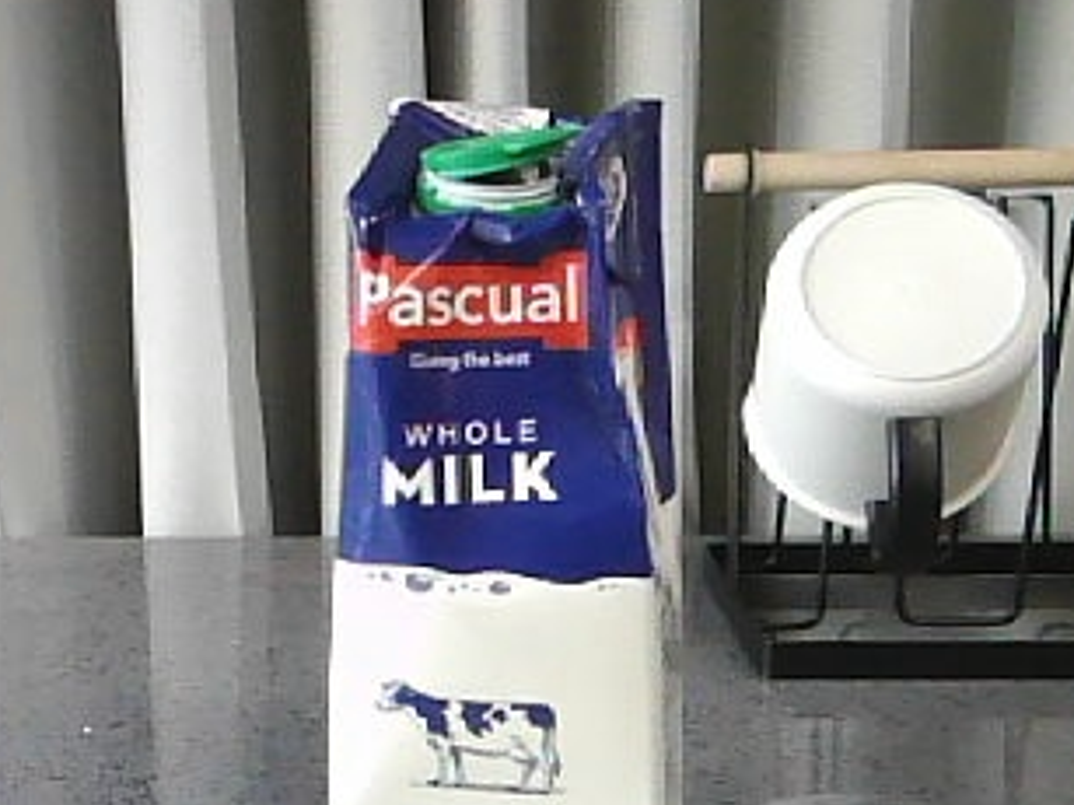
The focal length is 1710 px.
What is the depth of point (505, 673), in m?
0.36
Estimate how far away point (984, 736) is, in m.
0.55
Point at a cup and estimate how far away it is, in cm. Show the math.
Position in the image: (900, 337)
Edge pixels: (845, 523), (937, 188)
Size in the image = sqrt((937 - 845)**2 + (523 - 188)**2) = 347 px
Actual size ~ 11.6 cm
Depth = focal length * actual size / size in the image = 1710 * 11.6 / 347 = 57.2 cm
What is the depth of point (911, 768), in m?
0.53
